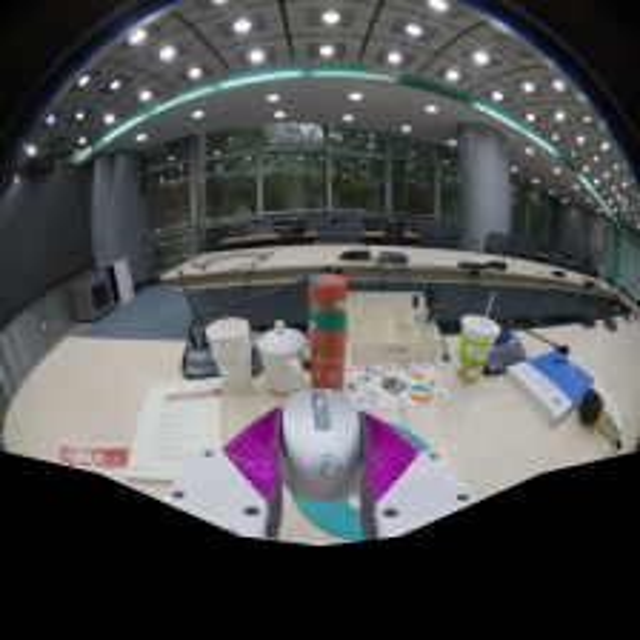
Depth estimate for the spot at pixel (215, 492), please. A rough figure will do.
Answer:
67 mm
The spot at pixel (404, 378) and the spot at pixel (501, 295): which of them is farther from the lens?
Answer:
the spot at pixel (501, 295)
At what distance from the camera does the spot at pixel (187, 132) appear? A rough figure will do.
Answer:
3237 mm
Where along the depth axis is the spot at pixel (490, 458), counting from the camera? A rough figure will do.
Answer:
285 mm
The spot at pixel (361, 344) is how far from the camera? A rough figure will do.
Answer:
544 mm
